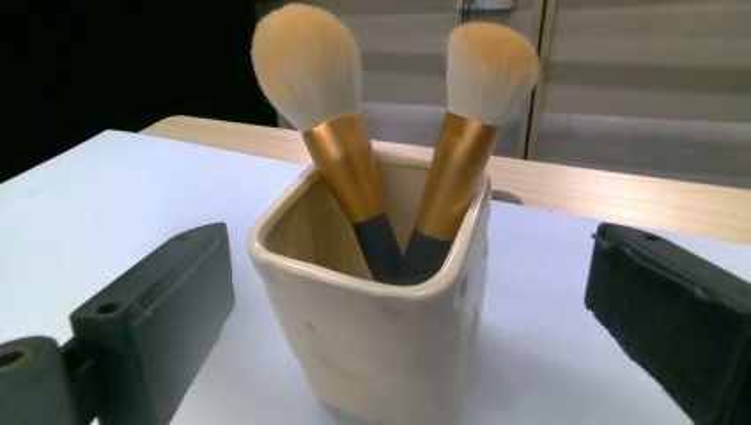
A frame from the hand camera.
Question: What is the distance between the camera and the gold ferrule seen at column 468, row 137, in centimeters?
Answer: 13.4

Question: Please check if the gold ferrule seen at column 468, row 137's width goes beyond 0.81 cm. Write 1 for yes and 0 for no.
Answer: 1

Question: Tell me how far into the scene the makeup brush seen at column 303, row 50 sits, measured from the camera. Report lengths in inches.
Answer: 5.8

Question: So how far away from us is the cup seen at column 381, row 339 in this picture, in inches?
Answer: 5.2

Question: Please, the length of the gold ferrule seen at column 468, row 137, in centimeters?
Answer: 4.6

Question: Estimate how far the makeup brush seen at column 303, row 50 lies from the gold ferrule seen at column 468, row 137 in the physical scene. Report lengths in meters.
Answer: 0.071

